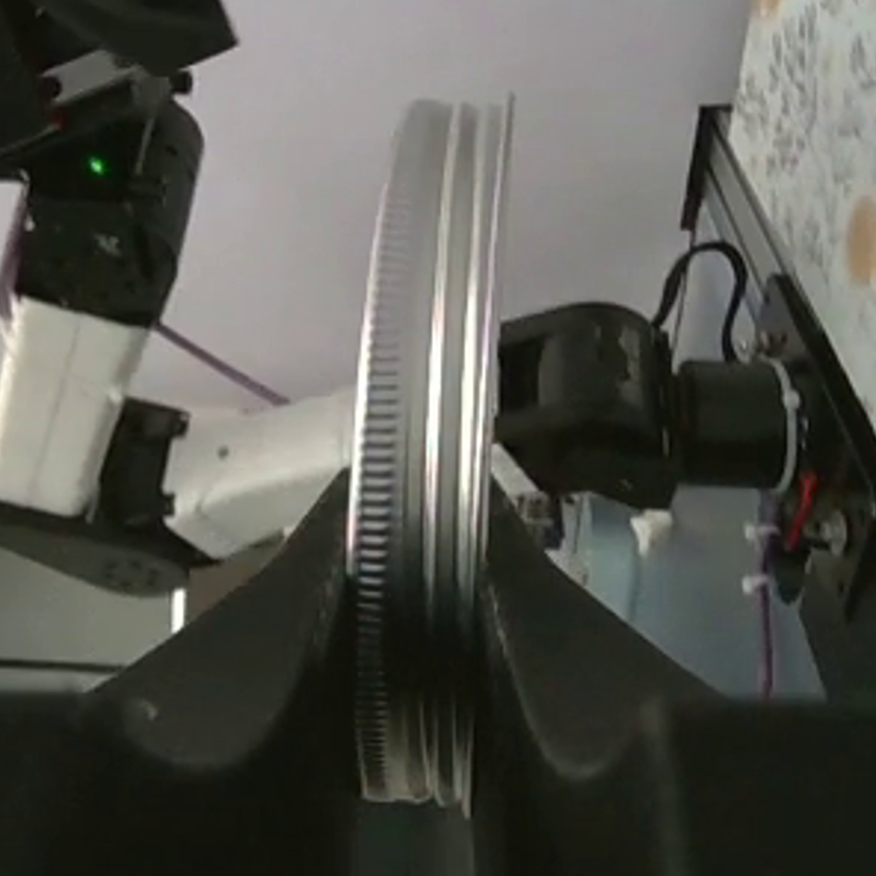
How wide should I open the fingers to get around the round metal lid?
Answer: 1.2 centimeters
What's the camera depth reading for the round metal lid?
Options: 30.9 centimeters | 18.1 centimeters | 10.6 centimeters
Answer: 10.6 centimeters
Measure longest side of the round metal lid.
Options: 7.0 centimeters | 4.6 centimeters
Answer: 7.0 centimeters
